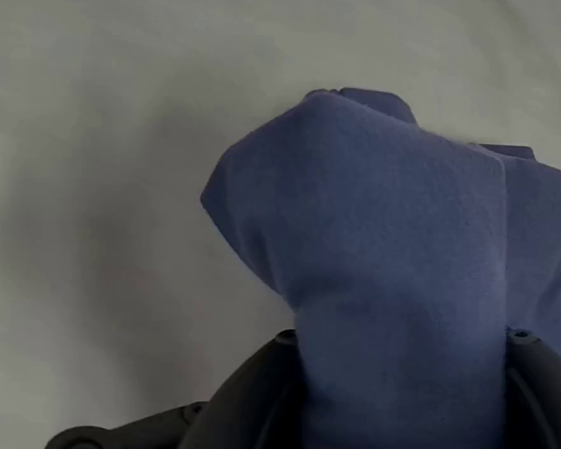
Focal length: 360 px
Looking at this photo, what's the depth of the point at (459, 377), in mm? approximately 73 mm
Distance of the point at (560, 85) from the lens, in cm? approximately 23.5 cm
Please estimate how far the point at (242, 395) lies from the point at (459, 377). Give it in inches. approximately 2.0 in
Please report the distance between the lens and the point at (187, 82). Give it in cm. approximately 16.0 cm
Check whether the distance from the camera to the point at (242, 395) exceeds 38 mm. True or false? true
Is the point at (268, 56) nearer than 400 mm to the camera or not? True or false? true
